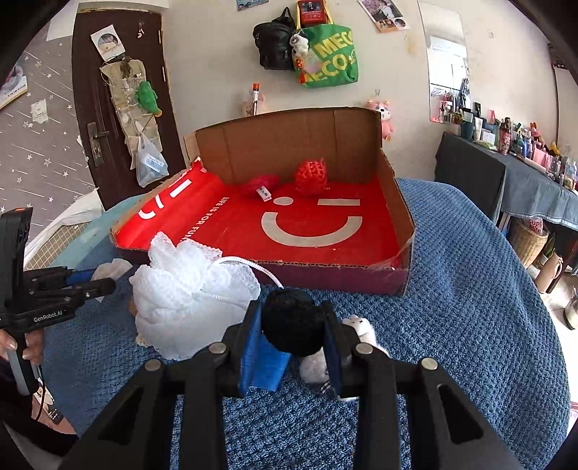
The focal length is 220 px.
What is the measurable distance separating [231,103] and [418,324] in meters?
1.52

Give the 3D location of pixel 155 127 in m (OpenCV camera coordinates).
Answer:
(-0.882, -0.810, 1.092)

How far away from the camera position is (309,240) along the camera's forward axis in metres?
0.26

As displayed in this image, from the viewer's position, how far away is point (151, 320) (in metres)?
0.12

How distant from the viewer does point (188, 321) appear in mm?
117

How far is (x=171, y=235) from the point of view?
304 mm

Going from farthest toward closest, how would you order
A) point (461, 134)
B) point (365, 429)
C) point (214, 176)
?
point (461, 134)
point (214, 176)
point (365, 429)

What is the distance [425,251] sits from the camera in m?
0.22

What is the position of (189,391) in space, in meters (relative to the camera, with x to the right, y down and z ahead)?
(-0.030, 0.042, 0.052)

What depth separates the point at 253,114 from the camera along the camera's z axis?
3.627ft

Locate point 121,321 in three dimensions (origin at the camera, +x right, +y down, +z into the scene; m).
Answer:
(-0.187, 0.079, 0.185)

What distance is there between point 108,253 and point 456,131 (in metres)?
1.58

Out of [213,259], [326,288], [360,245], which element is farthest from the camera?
[360,245]

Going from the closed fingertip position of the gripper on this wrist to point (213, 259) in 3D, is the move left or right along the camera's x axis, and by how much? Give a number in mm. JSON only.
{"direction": "left", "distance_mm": 54}

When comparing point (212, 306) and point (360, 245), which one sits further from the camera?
point (360, 245)

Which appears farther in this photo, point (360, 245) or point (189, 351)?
point (360, 245)

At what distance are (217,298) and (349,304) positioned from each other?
0.11 metres

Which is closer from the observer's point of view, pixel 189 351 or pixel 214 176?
pixel 189 351

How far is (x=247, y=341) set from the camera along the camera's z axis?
0.263 ft

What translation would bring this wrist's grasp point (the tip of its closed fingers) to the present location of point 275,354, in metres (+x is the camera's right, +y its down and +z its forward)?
(-0.011, 0.036, 0.015)

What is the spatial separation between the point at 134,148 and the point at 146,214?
3.628 ft

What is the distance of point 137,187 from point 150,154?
0.23 metres

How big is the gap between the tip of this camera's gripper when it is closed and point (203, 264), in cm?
6.5

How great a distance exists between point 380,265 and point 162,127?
167.0cm

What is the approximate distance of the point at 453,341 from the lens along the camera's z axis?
13.0cm

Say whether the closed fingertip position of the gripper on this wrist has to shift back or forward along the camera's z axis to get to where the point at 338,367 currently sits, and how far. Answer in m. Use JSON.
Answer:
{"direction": "back", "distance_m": 0.059}

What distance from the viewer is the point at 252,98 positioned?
42.41 inches
